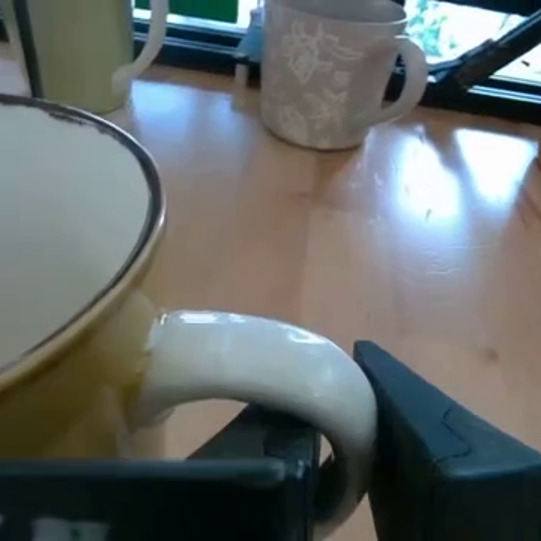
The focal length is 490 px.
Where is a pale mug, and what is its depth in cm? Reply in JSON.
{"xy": [71, 35], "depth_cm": 32.0}
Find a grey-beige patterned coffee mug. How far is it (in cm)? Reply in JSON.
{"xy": [335, 42], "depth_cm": 30.9}
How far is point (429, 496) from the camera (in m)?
0.059
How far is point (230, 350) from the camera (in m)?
0.077
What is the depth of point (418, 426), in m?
0.067
